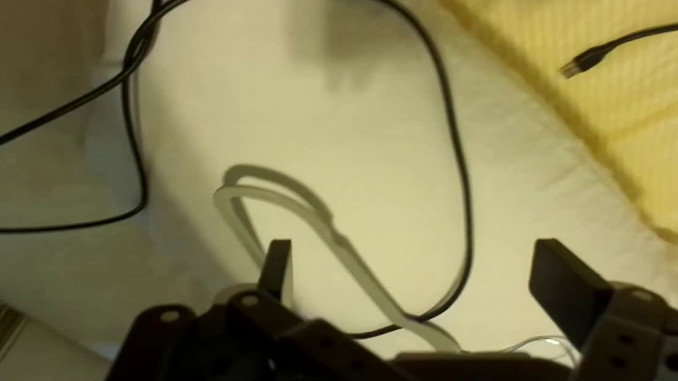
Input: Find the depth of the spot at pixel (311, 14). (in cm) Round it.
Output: 26 centimetres.
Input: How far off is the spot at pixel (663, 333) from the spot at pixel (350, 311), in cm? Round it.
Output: 33 centimetres.
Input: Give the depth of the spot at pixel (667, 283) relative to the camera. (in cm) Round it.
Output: 40 centimetres.
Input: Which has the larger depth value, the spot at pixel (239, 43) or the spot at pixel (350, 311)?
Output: The spot at pixel (350, 311).
